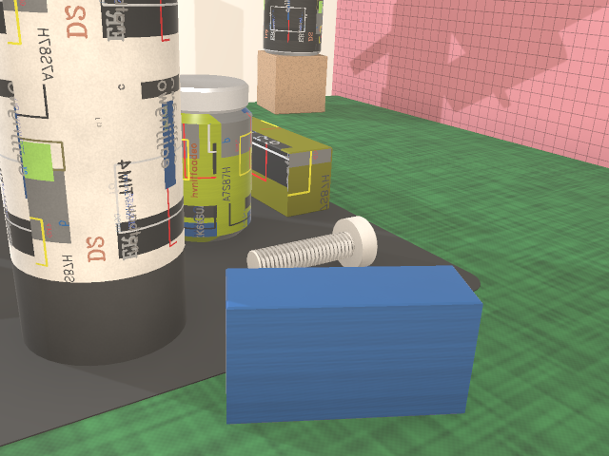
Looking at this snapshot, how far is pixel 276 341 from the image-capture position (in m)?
0.227

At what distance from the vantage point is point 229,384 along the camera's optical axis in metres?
0.231

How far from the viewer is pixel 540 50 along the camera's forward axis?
65.1 cm

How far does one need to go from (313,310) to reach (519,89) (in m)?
0.541

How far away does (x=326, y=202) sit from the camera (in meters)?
0.463

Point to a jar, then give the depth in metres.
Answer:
[215,156], 0.374 metres

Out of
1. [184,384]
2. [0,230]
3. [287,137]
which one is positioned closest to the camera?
[184,384]

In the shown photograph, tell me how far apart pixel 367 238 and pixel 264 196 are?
0.439ft

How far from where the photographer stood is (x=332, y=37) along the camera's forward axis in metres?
3.134

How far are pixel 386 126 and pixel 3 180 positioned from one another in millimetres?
550

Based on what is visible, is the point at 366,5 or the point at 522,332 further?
the point at 366,5

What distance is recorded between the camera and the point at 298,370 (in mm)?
233

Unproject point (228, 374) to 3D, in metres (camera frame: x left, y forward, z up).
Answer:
(0.028, 0.230, -0.054)

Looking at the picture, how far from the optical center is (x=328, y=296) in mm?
230

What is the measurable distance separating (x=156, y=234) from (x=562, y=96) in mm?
516

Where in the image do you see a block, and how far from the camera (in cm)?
[347, 342], 23.1 cm

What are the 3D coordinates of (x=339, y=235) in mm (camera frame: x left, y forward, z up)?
(-20, 362, -4)

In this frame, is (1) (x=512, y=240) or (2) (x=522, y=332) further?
(1) (x=512, y=240)

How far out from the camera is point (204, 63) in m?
2.855
